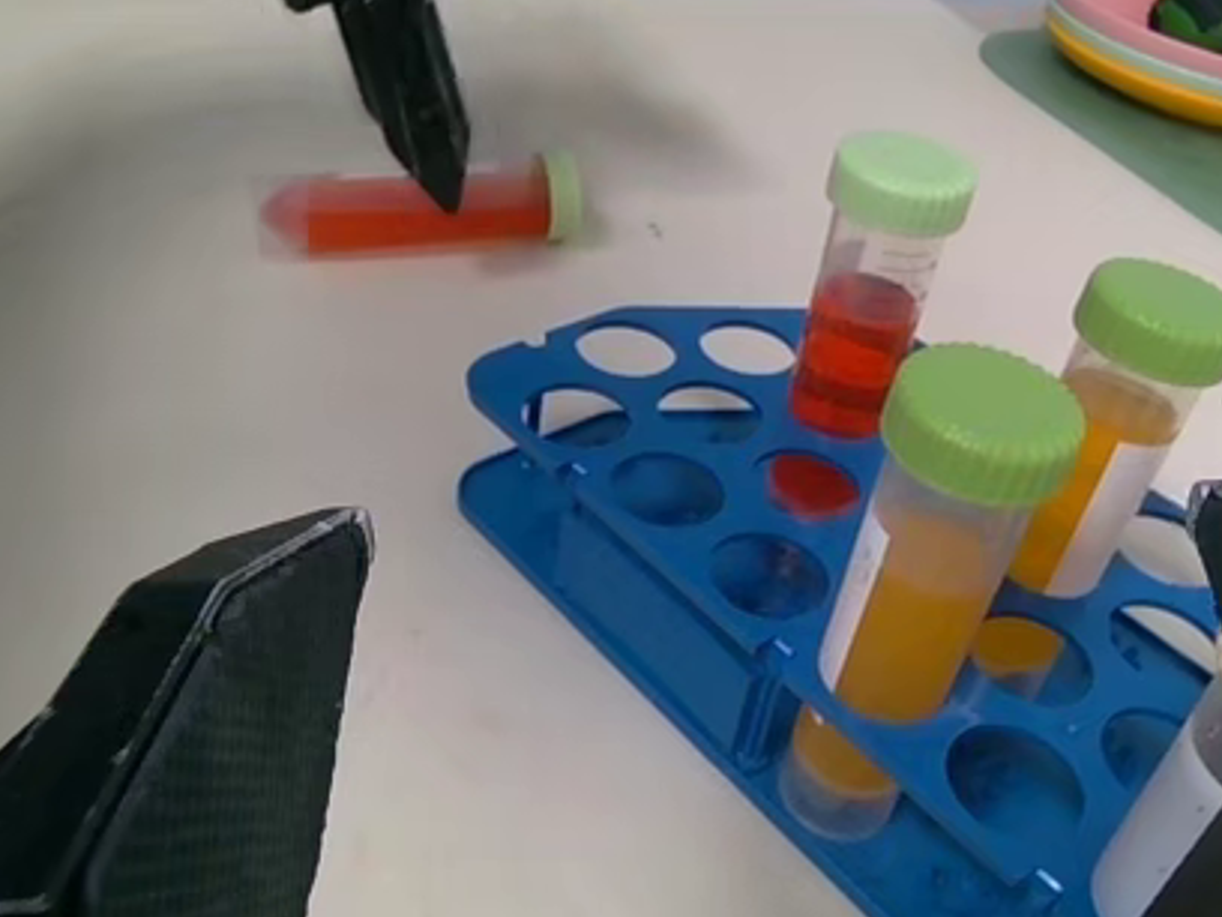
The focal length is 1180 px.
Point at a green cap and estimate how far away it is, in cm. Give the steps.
Position in the image: (980, 424)
Endpoints: (895, 390), (1073, 461)
Size in pixels = sqrt((1073 - 895)**2 + (461 - 390)**2) = 192 px
True size ~ 3.1 cm
Distance = focal length * true size / size in pixels = 1180 * 3.1 / 192 = 19.1 cm
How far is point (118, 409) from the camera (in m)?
0.334
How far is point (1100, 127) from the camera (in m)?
0.654
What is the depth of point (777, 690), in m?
0.249
